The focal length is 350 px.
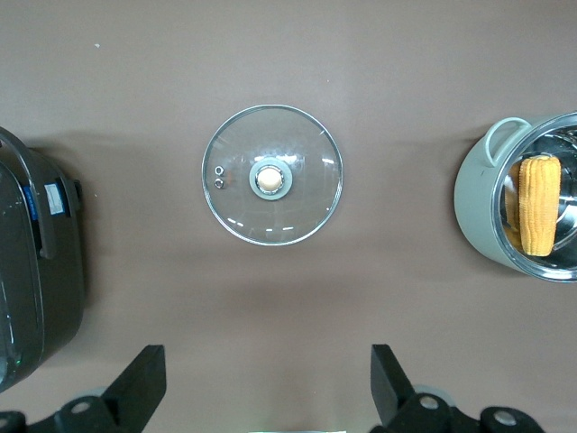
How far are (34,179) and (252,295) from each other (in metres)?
0.374

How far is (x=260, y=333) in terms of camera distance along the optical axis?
641mm

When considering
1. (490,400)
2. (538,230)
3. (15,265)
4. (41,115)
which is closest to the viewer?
(15,265)

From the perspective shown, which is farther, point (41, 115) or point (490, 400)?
point (490, 400)

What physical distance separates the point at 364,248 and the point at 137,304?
0.422m

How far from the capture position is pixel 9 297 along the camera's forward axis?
45.8cm

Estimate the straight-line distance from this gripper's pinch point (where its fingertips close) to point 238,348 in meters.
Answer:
0.520

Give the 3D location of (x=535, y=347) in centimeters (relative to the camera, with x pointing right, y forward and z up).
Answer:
(45.8, 65.1, -23.9)

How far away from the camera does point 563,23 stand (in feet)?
1.847

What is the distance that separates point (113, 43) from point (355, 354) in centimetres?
67.9

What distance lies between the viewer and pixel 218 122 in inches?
22.95

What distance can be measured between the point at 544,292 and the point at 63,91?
2.985 ft

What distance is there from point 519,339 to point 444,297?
172mm

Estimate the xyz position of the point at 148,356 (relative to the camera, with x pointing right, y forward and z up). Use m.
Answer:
(-0.056, 0.136, -0.053)

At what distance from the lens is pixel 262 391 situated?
659 mm

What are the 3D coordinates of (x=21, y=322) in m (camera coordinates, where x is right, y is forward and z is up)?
(-0.367, 0.470, -0.139)

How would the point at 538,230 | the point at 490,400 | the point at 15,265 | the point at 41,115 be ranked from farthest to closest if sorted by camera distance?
the point at 490,400 > the point at 41,115 > the point at 538,230 > the point at 15,265

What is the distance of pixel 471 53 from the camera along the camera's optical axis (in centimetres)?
56.9

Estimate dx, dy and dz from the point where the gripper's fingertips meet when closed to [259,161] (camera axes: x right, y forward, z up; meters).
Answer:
(-0.043, 0.415, 0.159)

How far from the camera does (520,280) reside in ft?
2.069

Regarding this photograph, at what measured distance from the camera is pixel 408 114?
0.584 metres

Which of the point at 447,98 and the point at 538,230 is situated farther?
the point at 447,98

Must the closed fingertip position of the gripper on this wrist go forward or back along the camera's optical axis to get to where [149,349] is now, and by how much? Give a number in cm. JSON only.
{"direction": "back", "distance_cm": 2.1}

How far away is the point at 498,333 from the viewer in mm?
646

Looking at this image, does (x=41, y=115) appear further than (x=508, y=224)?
Yes

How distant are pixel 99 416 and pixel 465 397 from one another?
74.3 centimetres

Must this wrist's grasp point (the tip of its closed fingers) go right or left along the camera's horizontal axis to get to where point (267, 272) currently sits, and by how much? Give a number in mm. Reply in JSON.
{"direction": "left", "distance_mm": 32}
